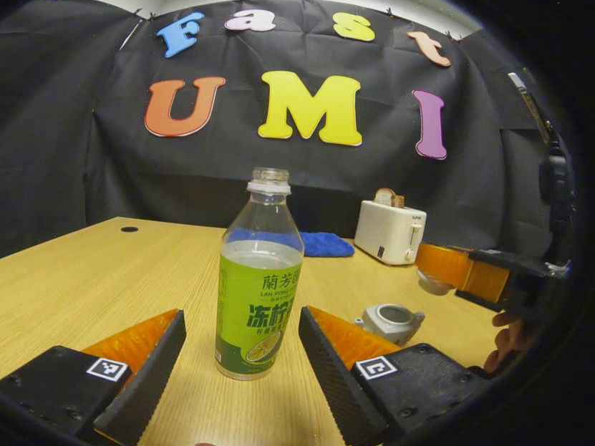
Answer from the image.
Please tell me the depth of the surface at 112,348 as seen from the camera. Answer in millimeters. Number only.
68

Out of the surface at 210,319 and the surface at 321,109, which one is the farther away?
surface at 321,109

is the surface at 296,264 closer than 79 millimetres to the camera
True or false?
False.

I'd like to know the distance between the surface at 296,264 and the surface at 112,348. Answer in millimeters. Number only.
120

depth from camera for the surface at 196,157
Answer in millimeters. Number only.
604

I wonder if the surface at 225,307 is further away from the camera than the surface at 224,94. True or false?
False.

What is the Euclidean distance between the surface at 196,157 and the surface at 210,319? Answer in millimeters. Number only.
553

